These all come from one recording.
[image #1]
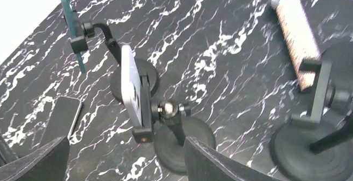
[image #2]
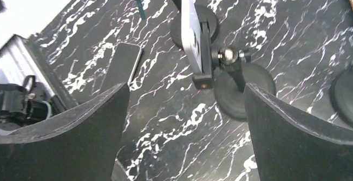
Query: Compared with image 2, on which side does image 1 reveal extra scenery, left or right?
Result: right
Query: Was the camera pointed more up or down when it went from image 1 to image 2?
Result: down
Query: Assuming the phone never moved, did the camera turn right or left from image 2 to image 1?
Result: right
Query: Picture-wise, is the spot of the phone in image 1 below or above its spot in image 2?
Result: below
